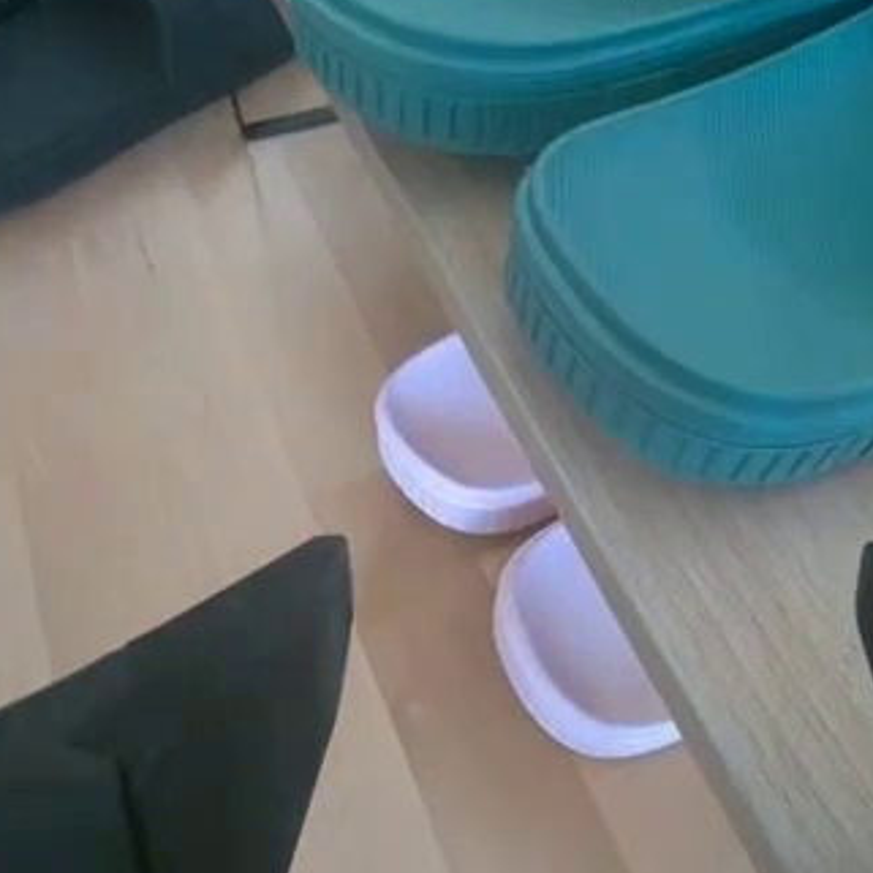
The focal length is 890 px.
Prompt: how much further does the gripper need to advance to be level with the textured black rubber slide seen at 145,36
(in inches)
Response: About 14.1 in

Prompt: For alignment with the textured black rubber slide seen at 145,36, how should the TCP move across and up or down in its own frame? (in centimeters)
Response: Left by 18.9 cm / up by 9.3 cm

